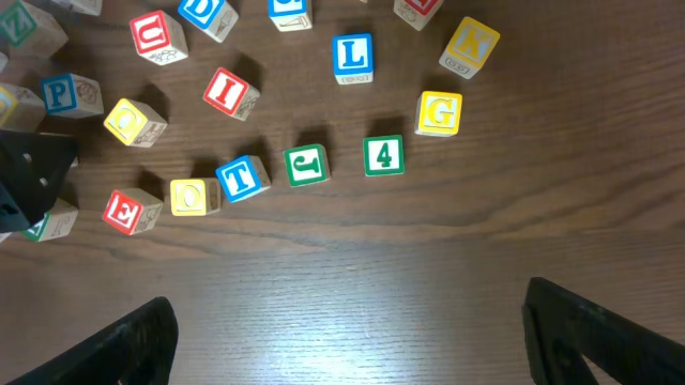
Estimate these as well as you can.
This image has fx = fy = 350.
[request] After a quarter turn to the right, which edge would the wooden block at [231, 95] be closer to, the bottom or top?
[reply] top
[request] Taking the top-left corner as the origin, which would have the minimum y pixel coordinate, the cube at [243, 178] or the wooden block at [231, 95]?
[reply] the wooden block
